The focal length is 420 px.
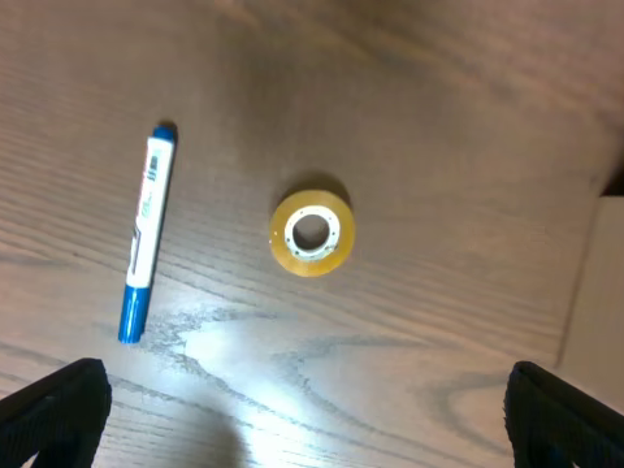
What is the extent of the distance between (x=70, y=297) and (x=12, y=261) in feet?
0.139

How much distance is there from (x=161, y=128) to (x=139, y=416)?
19.5 cm

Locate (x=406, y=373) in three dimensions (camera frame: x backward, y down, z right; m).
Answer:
(-0.304, 0.100, 0.067)

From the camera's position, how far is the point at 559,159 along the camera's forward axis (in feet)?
0.985

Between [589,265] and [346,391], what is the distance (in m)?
0.196

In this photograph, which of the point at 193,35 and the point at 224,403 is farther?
the point at 224,403

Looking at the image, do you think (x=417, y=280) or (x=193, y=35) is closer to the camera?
(x=193, y=35)

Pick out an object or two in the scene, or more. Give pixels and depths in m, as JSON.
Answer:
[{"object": "marker", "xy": [144, 234], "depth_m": 0.258}, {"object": "tape roll", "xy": [311, 234], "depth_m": 0.285}]

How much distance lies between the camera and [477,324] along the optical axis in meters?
0.306

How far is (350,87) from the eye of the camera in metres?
0.279

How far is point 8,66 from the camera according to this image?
0.253m

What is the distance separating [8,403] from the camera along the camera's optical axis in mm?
71

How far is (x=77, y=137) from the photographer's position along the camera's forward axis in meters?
0.262

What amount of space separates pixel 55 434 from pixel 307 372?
22.8 cm

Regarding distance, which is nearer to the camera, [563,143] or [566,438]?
[566,438]

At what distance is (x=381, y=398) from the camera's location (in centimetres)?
30.4

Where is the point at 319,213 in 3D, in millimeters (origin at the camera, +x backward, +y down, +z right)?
(-268, -13, 4)

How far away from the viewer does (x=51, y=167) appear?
262mm
